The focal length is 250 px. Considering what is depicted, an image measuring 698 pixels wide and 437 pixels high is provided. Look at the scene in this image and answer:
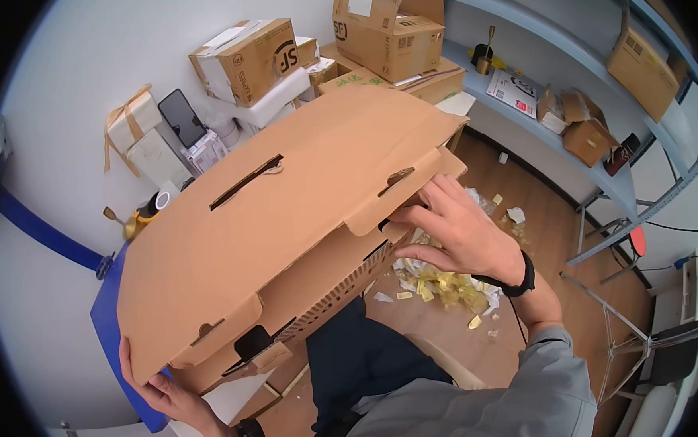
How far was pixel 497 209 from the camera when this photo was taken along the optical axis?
1.295 meters

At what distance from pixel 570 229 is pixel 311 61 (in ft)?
5.245

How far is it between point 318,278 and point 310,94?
62.0 cm

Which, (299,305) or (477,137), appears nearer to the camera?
(299,305)

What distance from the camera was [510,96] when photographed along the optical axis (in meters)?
0.787

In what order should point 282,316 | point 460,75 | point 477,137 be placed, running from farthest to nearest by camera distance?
1. point 477,137
2. point 460,75
3. point 282,316

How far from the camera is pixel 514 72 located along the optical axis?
89.2 centimetres

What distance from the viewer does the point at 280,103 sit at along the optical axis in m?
0.562

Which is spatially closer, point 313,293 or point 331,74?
point 313,293

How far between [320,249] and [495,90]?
102.1cm

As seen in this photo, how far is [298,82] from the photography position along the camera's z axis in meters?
0.561

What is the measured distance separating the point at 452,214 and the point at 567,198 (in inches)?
59.35

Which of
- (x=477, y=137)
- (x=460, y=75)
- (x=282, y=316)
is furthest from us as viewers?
(x=477, y=137)

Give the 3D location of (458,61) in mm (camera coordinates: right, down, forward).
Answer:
(542, -797, 962)

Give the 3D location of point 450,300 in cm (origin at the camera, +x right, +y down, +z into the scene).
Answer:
(46.7, 37.7, 102.0)

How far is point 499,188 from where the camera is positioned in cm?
138.7

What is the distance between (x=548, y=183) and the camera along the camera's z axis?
1.187m

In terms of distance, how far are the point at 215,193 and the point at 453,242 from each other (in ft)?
0.949

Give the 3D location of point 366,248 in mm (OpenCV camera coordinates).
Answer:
(21, 35, 286)

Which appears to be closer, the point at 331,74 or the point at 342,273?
the point at 342,273

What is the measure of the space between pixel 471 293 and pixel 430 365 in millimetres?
653

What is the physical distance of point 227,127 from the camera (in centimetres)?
60.6

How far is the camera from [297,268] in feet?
0.876
